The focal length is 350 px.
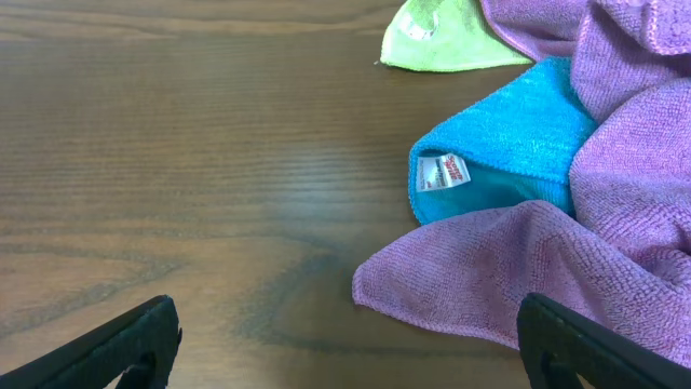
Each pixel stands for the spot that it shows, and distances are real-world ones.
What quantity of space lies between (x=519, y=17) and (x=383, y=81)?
0.324 feet

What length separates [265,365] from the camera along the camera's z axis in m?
0.16

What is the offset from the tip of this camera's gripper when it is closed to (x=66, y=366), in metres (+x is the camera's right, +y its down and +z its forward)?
(-0.047, -0.005, -0.035)

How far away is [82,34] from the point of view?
0.865ft

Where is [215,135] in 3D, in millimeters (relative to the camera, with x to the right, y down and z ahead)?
(-81, -37, 224)

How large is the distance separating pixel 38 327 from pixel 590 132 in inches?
12.00

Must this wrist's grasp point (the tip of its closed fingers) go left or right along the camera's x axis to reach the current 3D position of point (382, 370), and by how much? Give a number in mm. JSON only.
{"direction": "right", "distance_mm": 19}

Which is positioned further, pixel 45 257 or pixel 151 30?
pixel 151 30

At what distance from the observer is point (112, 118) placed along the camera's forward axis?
0.23 meters

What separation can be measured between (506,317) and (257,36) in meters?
0.25

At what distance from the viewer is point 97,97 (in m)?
0.23

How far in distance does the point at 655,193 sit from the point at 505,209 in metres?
0.06

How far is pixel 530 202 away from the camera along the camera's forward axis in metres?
0.16

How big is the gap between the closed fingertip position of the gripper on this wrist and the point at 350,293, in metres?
0.09

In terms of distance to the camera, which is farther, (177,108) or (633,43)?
(177,108)

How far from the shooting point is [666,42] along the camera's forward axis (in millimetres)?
154

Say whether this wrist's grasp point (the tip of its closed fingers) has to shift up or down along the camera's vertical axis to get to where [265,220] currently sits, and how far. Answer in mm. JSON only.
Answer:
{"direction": "up", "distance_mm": 19}

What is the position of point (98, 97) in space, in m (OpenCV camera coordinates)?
(-0.165, -0.065, 0.235)

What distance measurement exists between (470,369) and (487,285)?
4.3cm

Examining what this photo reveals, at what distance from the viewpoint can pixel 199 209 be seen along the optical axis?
200 mm

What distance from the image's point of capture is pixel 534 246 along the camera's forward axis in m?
0.15

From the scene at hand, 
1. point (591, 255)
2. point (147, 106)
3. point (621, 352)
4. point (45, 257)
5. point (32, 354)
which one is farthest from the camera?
point (147, 106)

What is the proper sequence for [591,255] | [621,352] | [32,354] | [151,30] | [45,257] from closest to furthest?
[621,352] < [591,255] < [32,354] < [45,257] < [151,30]

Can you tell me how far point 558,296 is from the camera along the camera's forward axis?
0.14 meters

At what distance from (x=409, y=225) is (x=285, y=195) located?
0.07 meters

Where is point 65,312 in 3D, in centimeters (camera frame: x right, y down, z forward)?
(-13.6, 5.9, 17.1)

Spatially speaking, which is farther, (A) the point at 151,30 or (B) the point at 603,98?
(A) the point at 151,30
